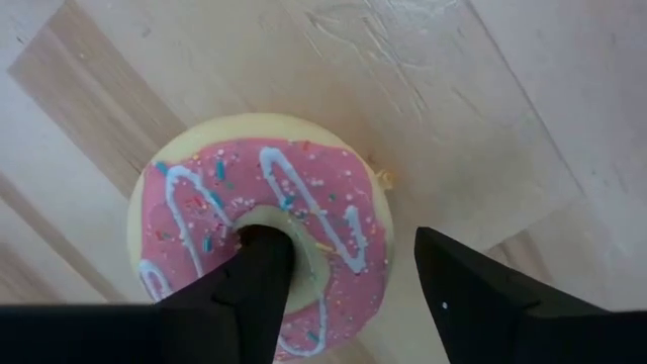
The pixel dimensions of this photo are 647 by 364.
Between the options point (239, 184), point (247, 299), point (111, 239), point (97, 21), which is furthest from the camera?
point (111, 239)

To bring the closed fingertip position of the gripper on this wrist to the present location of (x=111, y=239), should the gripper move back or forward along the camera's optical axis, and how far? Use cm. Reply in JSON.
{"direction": "forward", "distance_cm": 2.3}

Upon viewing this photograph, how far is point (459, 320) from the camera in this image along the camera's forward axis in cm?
7.8

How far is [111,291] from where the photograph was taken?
0.460 feet

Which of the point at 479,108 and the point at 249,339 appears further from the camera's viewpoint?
the point at 479,108

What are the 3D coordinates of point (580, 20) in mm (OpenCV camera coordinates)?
(74, -47, 93)

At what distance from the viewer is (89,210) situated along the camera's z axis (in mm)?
129

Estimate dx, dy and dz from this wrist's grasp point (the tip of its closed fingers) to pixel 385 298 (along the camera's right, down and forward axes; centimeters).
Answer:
(1.4, 2.7, 1.9)

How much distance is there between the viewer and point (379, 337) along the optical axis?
134mm

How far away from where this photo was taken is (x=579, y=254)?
11.5 cm

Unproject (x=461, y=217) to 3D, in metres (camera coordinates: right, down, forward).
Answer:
(0.048, 0.012, 0.115)

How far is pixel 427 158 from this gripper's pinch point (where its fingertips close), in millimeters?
36

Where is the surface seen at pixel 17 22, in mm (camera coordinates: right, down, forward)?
(-102, -53, 108)

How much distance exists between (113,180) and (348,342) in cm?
11.3

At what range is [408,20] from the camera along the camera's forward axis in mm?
97

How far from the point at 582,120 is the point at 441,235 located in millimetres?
58

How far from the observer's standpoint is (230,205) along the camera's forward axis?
3.42 inches

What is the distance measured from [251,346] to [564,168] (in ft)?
0.356

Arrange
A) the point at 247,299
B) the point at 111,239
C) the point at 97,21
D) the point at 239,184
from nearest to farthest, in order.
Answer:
the point at 247,299
the point at 239,184
the point at 97,21
the point at 111,239

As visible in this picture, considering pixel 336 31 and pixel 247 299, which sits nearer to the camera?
pixel 247 299

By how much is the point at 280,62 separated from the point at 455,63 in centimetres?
5.4

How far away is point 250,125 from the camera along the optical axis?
3.41 inches

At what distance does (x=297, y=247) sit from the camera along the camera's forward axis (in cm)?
9.0

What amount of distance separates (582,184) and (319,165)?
0.090 meters

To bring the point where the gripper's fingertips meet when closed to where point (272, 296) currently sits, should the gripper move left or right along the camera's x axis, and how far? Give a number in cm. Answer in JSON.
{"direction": "left", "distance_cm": 2.3}

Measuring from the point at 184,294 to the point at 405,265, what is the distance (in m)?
0.084

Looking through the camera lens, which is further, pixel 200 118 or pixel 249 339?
pixel 200 118
